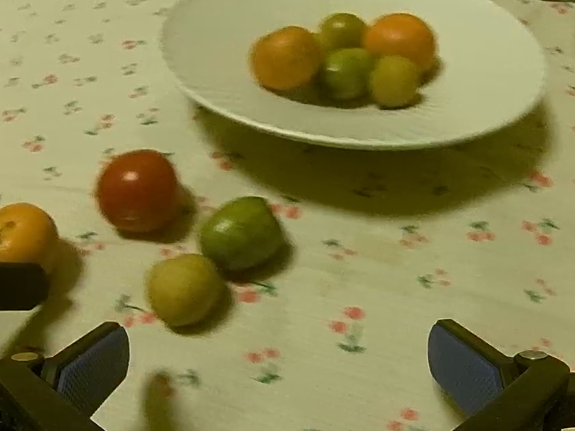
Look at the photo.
The white plate at (x=489, y=79) to the yellowish fruit at (x=185, y=286), how far? Roughly is fine. Tell me briefly.
=> Roughly 19 cm.
Please identify which of the yellowish fruit at (x=185, y=286) and the orange fruit at (x=284, y=57) is nearest the camera. Tell me briefly.
=> The yellowish fruit is closest.
Determine whether the yellowish fruit at (x=185, y=286) is narrower than 4.6 cm. (yes/no)
=> yes
Do you know how wide the orange fruit at (x=284, y=57) is? Roughly is fine. Tell me briefly.
=> 4 cm or so.
